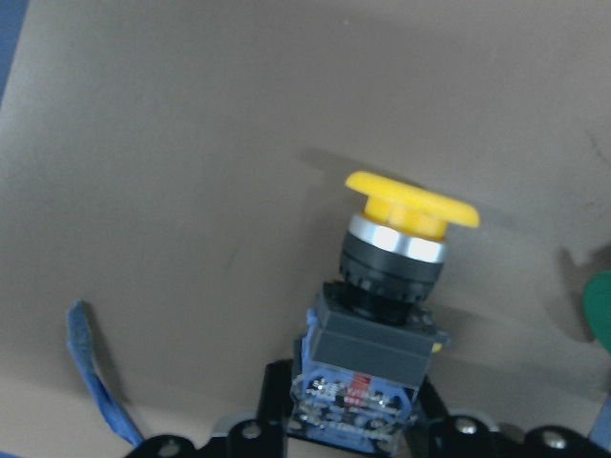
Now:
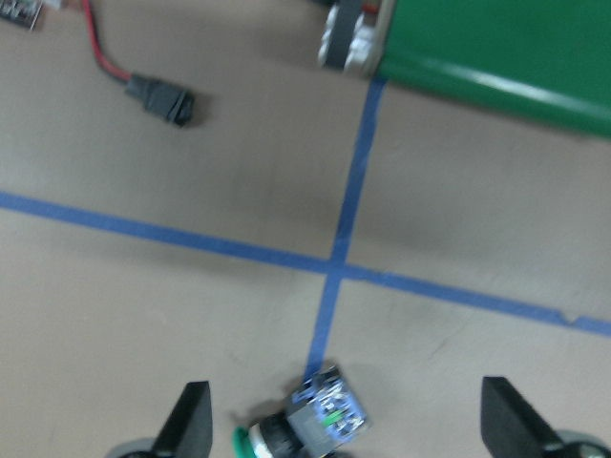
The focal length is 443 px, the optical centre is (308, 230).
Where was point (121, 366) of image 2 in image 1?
[402, 130]
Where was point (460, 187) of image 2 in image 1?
out of view
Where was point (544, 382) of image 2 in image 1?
out of view
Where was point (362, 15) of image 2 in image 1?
out of view
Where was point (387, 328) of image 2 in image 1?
out of view
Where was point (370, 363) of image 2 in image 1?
out of view
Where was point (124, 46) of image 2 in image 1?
out of view
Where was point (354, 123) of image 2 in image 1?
out of view
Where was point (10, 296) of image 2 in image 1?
out of view
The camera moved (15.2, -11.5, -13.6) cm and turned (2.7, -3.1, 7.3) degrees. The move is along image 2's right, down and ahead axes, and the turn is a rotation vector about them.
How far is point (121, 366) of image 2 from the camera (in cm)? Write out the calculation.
Same point in image 1: (402, 130)
Lens distortion: small
With the camera's turn undone = (402, 130) rotated by (-2.7, 3.1, -7.3) degrees = (414, 138)
Parallax in x = 414 - 121 = 293 px
Pixels from centre = 414 - 308 = 106 px
Depth = (focal length * move right - pixels from centre * move ahead) / parallax = (443 * 15.2 - 106 * (-13.6)) / 293 = (6733.6 - (-1441.6)) / 293 = 8175.2 / 293 = 27.9 cm
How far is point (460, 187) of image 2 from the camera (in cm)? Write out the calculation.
Same point in image 1: out of view, so can't triangulate
Depth: about 27.4 cm
